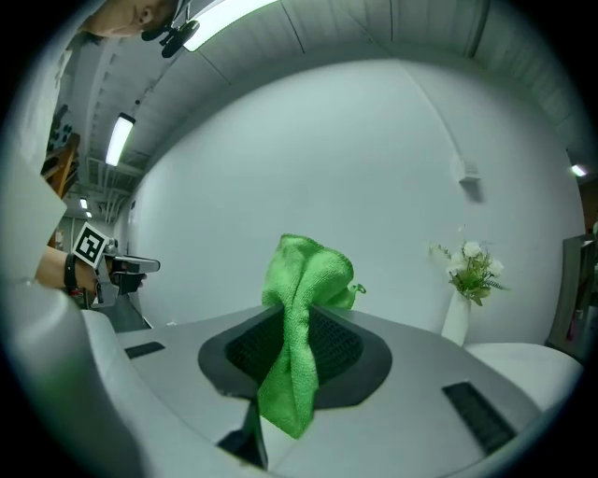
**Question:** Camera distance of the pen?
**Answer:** This photo doesn't show any pen.

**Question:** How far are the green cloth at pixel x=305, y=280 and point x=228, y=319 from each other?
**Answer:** 71.0 cm

